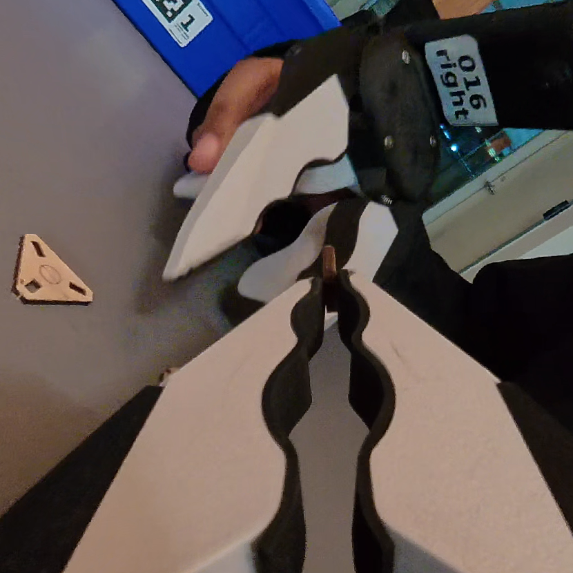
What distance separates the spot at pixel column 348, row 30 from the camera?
It's about 22.4 centimetres away.
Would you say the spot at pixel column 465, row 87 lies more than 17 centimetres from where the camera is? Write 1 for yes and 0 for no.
1
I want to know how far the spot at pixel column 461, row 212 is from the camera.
About 399.5 centimetres.
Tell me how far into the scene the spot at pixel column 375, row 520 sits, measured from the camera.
Roughly 6.9 centimetres.
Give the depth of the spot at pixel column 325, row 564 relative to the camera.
Close to 22.3 centimetres.
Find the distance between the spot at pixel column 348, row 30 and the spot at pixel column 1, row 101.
It comes to 13.7 centimetres.
